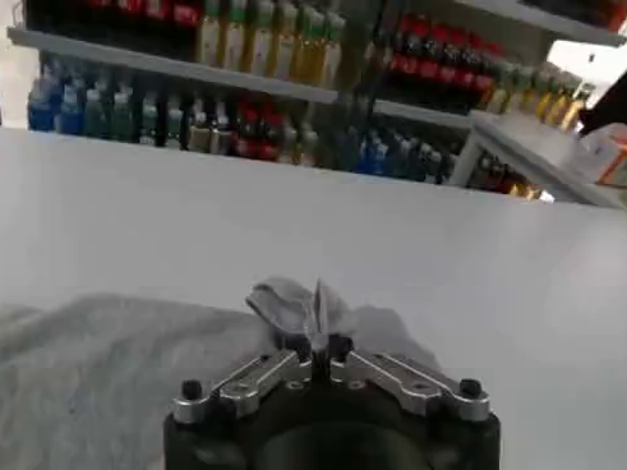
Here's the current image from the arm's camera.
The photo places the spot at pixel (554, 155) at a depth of 43.1 inches.
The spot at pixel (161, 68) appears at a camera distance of 44.7 inches.
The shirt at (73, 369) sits 9.8 inches from the camera.
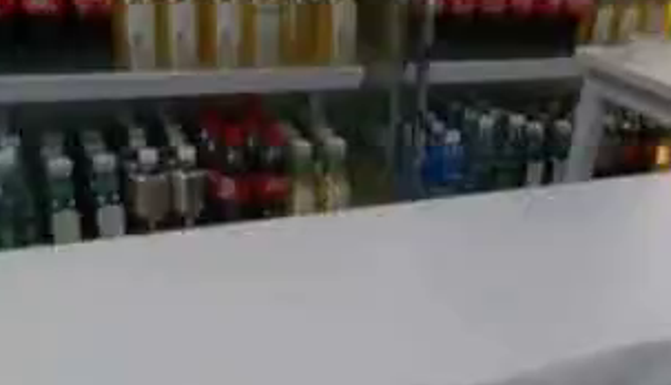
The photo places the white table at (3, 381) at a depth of 15.4 inches.
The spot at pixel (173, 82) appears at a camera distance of 49.3 inches.
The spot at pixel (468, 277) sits 20.5 inches from the camera.
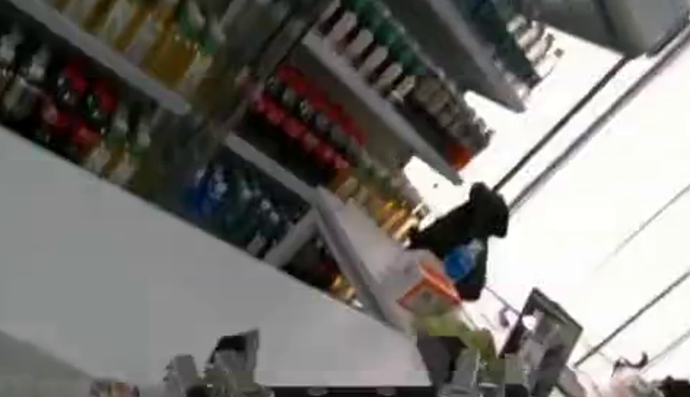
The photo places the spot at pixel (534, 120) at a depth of 95.1 inches.
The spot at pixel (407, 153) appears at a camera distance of 82.0 inches.
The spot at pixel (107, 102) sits 47.1 inches from the camera.
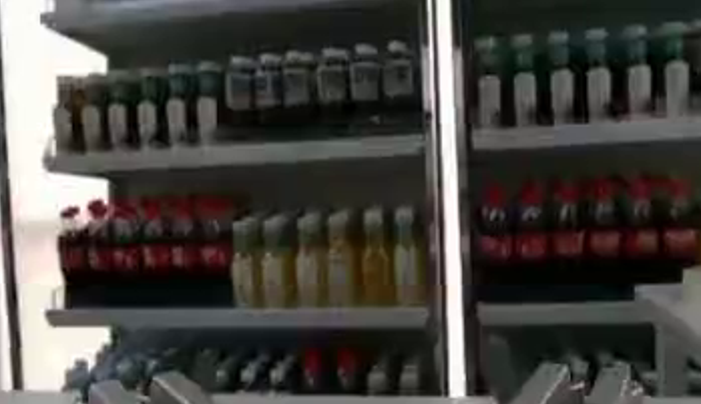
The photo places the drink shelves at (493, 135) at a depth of 53.0 inches.
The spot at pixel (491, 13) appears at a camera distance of 59.4 inches.
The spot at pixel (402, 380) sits 55.3 inches from the camera.
